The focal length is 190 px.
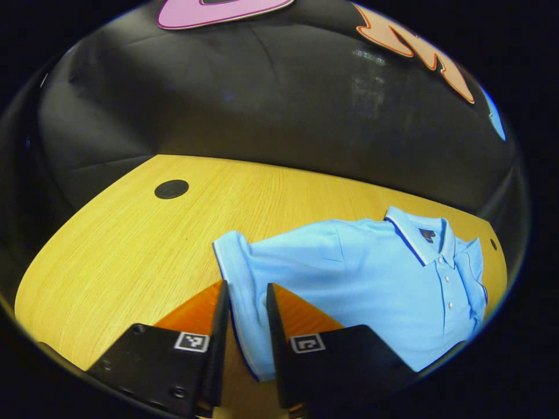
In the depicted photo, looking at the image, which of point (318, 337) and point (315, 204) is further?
point (315, 204)

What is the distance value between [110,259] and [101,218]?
0.086 meters

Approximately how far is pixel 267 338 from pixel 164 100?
385mm

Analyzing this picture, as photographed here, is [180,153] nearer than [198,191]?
No

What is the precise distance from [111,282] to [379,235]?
11.69 inches

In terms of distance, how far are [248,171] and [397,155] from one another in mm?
270

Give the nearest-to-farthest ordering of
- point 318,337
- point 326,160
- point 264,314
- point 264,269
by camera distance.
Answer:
1. point 318,337
2. point 264,314
3. point 264,269
4. point 326,160

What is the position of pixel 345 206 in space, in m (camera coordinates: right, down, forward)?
(0.091, -0.004, 0.247)

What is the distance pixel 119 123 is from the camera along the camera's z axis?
0.229 metres

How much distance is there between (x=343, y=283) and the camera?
0.150m

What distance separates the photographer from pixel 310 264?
162 mm

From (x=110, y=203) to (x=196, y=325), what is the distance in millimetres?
237

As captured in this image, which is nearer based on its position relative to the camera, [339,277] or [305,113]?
[339,277]

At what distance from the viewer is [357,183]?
0.315 m

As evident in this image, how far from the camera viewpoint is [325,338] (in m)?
0.063

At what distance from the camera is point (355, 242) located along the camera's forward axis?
191 mm

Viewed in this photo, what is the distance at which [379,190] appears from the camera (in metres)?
0.307

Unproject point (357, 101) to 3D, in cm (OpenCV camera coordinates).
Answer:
(12.6, -18.3, 22.1)

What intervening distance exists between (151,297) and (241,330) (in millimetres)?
78

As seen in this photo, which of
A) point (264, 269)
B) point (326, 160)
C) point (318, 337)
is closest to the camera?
point (318, 337)

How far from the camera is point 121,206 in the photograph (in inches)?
7.21

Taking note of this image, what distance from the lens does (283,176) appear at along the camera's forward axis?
292 mm

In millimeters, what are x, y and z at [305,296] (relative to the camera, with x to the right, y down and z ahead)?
(24, 80, 137)
